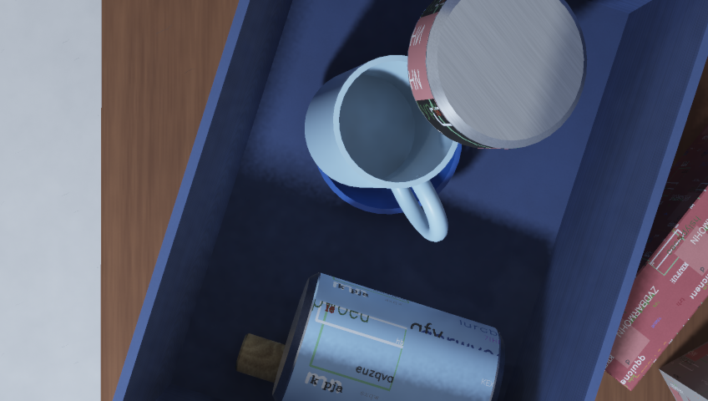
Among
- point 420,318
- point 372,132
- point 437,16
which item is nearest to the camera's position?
point 437,16

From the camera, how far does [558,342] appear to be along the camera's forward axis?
53.8 centimetres

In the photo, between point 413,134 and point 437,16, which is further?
point 413,134

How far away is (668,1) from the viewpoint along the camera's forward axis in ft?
1.760

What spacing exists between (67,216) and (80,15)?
0.235 m

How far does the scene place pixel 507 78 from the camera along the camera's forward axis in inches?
19.91

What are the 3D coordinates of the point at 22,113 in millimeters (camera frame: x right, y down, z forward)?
(-386, -102, 1226)

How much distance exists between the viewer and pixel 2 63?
4.018 ft

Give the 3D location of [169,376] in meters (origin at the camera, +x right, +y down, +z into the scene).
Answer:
(-0.107, 0.102, 0.610)

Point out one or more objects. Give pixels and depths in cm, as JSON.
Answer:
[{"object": "can", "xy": [384, 349], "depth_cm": 53.6}]

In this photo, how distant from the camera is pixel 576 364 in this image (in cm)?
49.0

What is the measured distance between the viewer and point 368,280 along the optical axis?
0.625 meters

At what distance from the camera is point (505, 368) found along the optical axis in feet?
2.054

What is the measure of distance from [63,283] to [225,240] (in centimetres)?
66.6

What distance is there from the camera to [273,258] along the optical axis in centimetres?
62.4

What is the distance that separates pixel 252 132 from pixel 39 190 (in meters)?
0.680

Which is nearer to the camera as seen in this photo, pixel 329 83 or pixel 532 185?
pixel 329 83

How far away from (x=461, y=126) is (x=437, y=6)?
0.194 feet
